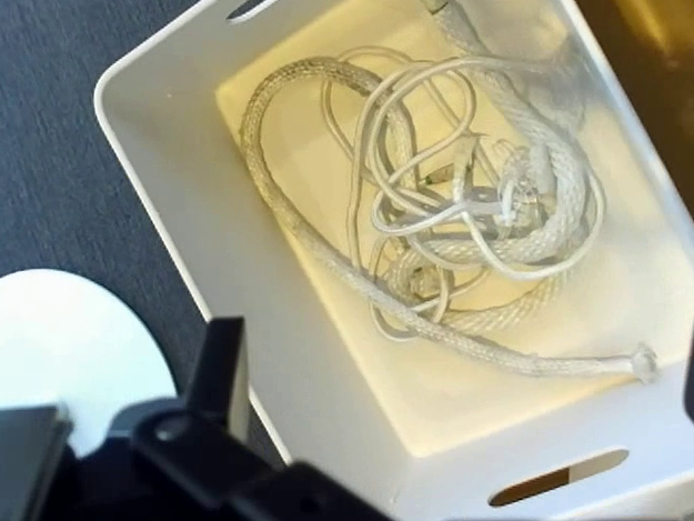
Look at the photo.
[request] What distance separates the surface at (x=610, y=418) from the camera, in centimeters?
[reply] 57.9
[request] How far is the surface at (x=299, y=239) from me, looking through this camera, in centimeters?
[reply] 67.9
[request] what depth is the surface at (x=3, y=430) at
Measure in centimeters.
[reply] 11.1
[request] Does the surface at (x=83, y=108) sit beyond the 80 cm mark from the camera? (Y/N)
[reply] Y.
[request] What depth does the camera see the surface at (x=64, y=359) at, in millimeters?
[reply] 1667
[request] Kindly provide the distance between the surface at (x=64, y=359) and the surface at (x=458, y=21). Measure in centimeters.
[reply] 132.4
